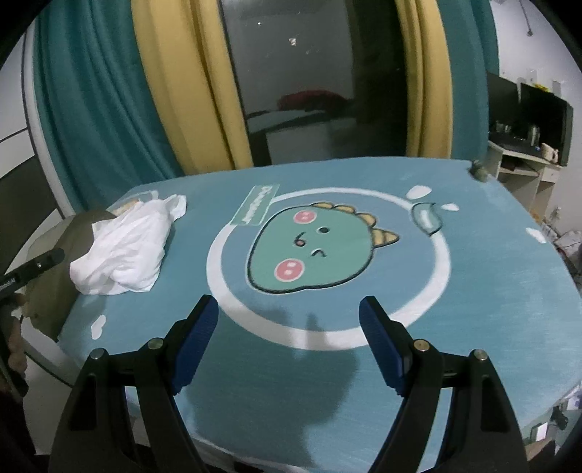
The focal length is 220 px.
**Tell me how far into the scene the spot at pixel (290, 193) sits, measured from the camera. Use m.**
0.434 m

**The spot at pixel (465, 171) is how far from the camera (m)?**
0.385 m

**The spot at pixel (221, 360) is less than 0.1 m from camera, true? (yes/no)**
no

